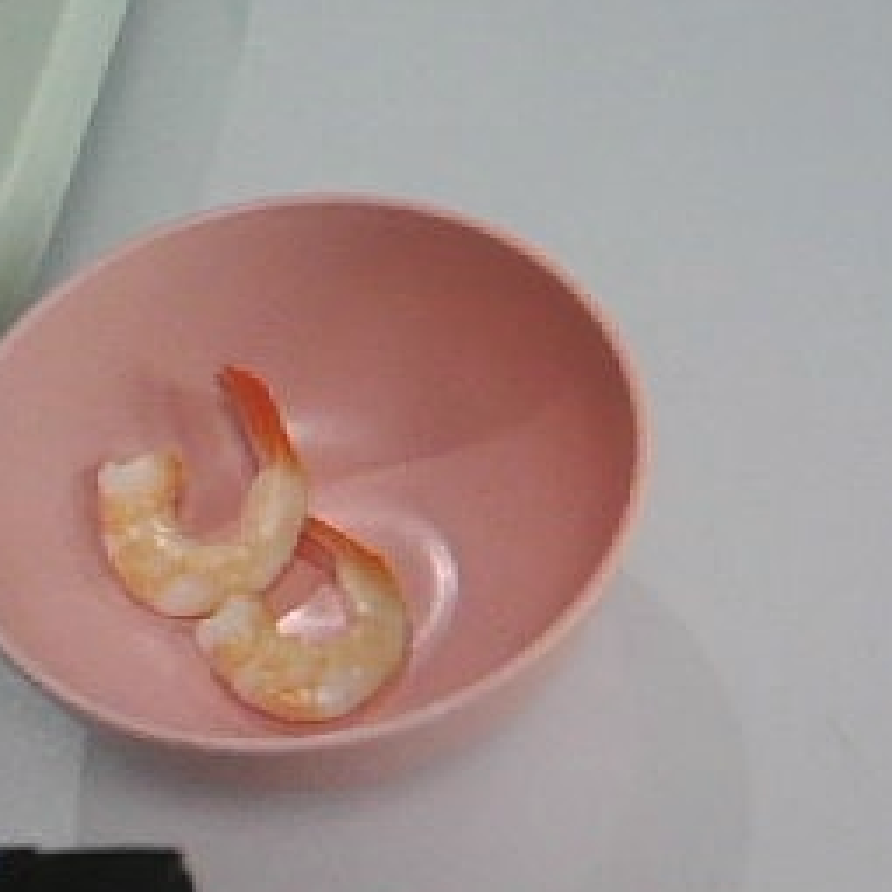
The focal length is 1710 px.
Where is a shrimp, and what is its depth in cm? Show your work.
Pixel: (285, 669)
Edge pixels: (245, 699), (386, 563)
Apparent size = sqrt((386 - 245)**2 + (699 - 563)**2) = 196 px
Physical size ~ 4.4 cm
Distance = focal length * physical size / apparent size = 1710 * 4.4 / 196 = 38.4 cm
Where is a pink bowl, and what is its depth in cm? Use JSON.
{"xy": [456, 386], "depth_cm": 38.4}
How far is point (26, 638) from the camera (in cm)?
31.7
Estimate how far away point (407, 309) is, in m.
0.380
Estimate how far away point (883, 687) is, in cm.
36.3
